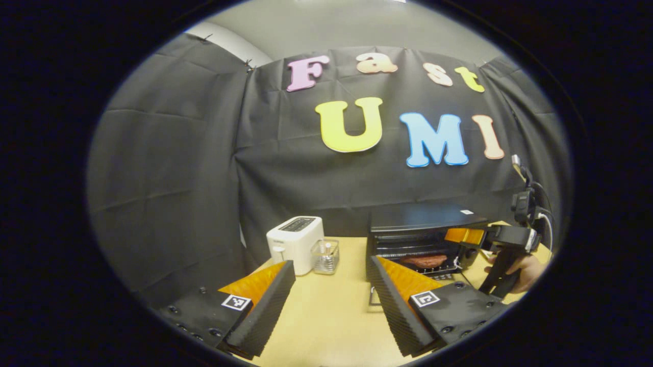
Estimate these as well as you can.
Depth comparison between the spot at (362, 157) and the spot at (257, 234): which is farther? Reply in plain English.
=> Comparing how far the spot at (362, 157) and the spot at (257, 234) are from the camera, the farther is the spot at (257, 234).
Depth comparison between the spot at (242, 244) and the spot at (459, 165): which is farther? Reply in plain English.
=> Comparing how far the spot at (242, 244) and the spot at (459, 165) are from the camera, the farther is the spot at (242, 244).
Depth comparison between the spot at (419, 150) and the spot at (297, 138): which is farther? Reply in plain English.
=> Comparing how far the spot at (419, 150) and the spot at (297, 138) are from the camera, the farther is the spot at (297, 138).
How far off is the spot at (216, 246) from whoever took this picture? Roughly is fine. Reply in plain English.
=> In this image, the depth of the spot at (216, 246) is roughly 633 millimeters.
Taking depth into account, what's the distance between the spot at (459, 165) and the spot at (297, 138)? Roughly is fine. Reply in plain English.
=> Taking depth into account, the spot at (459, 165) and the spot at (297, 138) are 882 millimeters apart.
